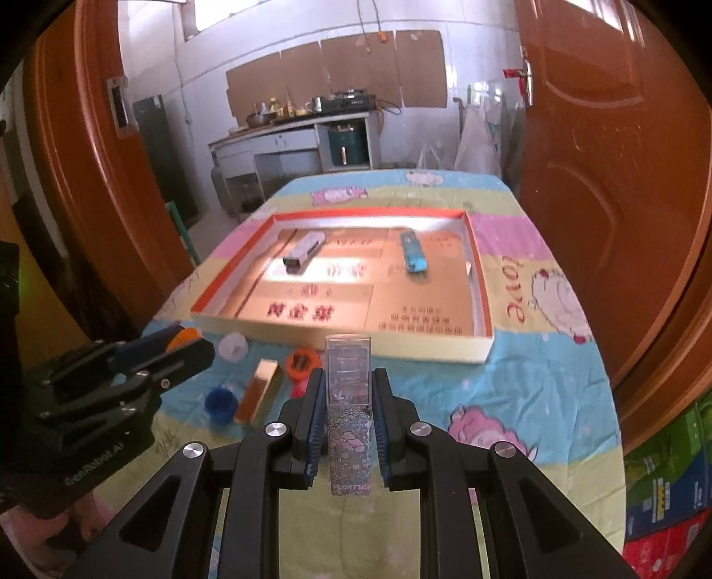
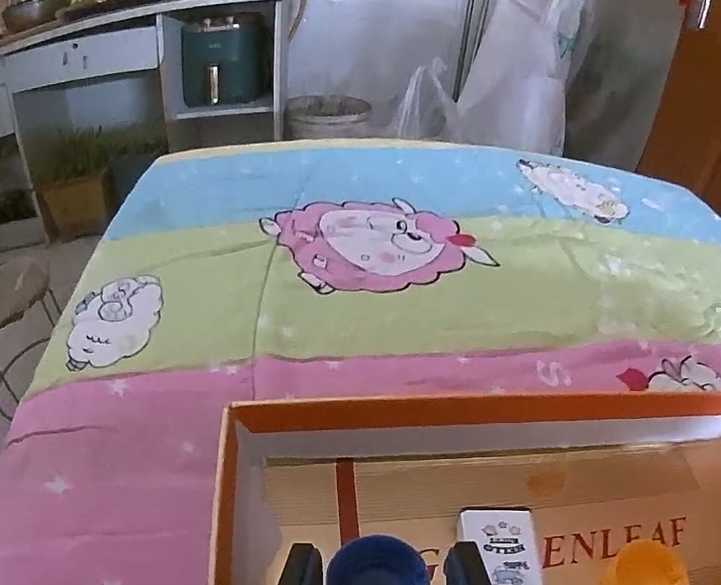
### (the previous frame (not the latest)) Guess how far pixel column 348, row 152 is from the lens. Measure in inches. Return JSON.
{"estimate_in": 63.5}

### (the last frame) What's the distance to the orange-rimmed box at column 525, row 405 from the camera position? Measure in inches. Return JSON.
{"estimate_in": 6.4}

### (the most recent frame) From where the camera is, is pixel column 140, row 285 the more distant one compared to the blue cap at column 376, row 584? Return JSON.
{"estimate": true}

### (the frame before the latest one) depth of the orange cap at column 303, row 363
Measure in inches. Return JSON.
{"estimate_in": 8.8}

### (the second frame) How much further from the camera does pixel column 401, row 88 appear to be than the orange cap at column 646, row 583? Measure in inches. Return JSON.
{"estimate_in": 65.3}

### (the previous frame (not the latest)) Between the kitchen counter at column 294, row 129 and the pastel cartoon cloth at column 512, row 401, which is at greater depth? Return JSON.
{"estimate": "kitchen counter"}

